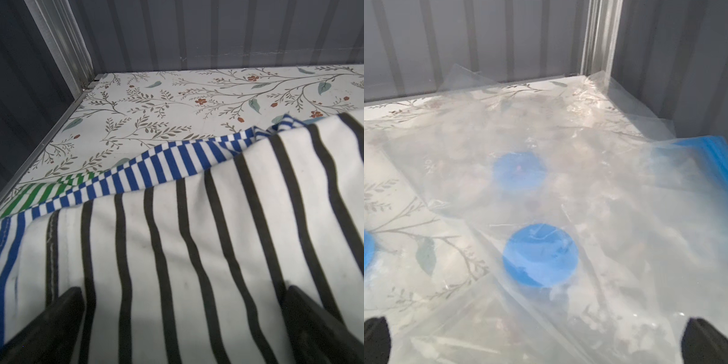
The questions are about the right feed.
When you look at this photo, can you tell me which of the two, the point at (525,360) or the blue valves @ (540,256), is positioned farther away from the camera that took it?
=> the blue valves @ (540,256)
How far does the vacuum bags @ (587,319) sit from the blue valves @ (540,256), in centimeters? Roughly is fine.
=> 5 centimeters
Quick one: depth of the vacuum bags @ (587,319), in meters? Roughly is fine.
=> 0.22 meters
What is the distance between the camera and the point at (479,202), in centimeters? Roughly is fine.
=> 29 centimeters
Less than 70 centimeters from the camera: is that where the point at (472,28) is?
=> yes
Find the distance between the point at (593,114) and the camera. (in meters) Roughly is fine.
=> 0.43 meters
